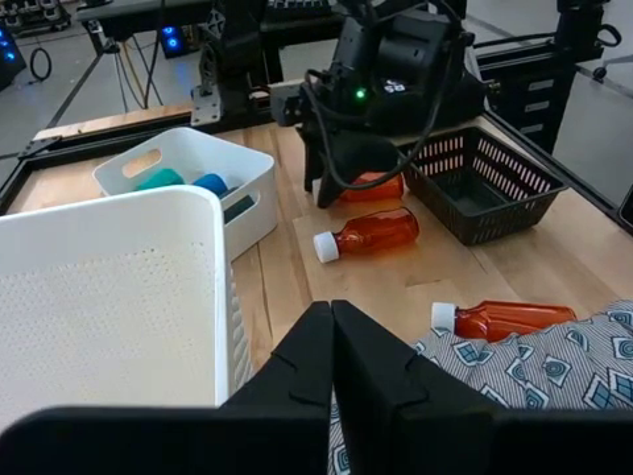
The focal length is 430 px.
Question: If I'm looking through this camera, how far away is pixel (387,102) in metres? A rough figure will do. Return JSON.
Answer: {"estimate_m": 0.61}

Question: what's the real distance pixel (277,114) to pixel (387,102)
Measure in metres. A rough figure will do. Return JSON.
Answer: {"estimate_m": 0.22}

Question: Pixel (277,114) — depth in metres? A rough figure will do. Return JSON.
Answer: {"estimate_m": 0.45}

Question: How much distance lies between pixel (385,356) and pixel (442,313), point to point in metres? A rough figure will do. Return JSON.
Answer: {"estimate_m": 0.30}

